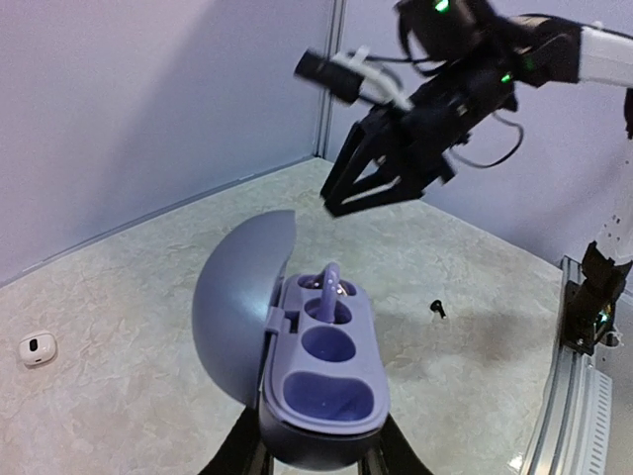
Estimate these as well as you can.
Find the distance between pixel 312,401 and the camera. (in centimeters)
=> ~6.4 cm
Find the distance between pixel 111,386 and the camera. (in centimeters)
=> ~31.0 cm
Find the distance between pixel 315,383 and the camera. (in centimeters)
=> ~6.4 cm
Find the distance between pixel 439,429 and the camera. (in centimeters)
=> ~31.5 cm
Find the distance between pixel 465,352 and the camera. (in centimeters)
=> ~41.1 cm
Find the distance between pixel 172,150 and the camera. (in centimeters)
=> ~61.1 cm
